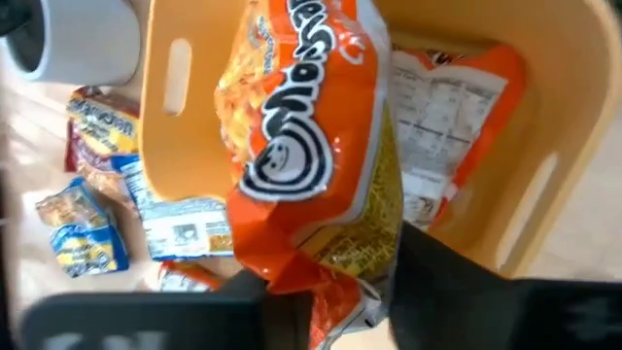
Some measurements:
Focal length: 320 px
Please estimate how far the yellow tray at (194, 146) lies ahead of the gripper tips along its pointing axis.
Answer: The along-axis distance from the fingertips to the yellow tray at (194, 146) works out to 112 mm.
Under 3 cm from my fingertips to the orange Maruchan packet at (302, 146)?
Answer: Nope.
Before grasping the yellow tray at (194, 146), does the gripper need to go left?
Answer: Yep.
